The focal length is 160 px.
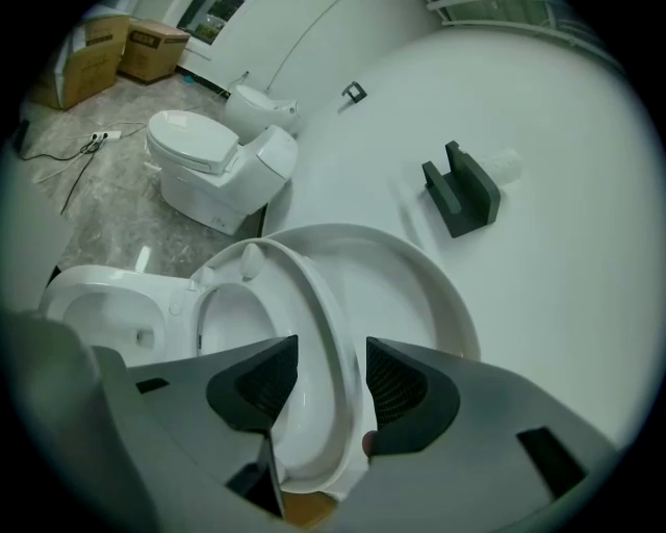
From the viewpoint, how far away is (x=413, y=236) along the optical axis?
0.326 metres

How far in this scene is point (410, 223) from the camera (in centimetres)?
33.9

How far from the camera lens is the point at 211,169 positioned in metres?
0.482

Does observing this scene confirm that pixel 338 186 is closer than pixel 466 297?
No

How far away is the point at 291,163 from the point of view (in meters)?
0.577

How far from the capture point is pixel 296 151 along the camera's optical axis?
60.6cm

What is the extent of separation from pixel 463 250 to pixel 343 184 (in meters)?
0.453

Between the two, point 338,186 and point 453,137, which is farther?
point 338,186

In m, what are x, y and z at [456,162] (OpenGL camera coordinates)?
(0.242, 0.199, -0.233)

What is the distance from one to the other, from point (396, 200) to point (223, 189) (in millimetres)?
669

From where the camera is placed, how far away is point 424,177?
341 millimetres

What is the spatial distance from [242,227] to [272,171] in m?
0.591

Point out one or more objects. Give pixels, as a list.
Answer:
- open lid (427, 303)

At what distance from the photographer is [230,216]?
75.1 cm

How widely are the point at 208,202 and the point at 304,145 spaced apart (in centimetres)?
82.2

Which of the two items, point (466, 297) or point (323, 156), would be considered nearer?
point (466, 297)

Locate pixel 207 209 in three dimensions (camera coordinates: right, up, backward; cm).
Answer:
(-67.3, 28.0, -67.2)

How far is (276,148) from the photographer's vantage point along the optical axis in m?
0.510
